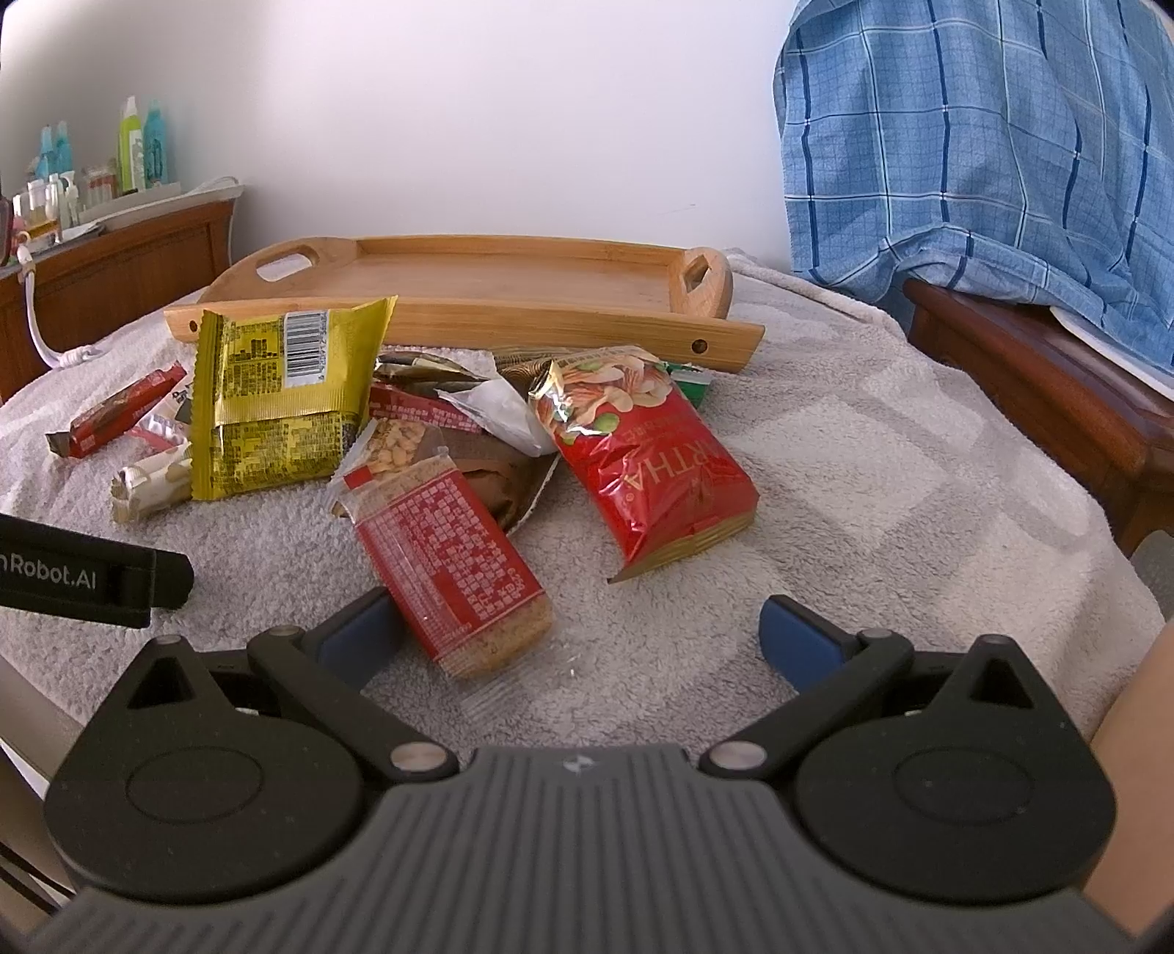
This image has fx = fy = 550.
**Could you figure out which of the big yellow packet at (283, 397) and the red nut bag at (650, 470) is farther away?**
the big yellow packet

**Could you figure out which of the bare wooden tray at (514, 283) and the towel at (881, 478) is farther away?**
the bare wooden tray

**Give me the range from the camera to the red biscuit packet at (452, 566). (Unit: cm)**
14.3 cm

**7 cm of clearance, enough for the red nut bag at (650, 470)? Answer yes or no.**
yes

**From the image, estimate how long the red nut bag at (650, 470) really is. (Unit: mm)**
71 mm

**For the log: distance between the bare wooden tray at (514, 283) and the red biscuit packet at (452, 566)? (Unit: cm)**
28.8 cm

